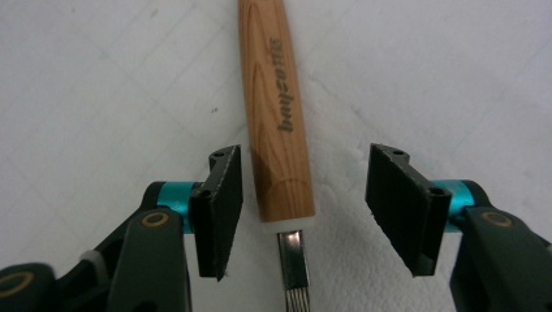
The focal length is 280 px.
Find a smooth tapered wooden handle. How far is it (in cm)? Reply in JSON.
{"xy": [268, 74], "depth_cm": 10.7}
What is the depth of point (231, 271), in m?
0.114
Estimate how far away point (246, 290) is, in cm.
11.2
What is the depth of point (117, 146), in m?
0.127
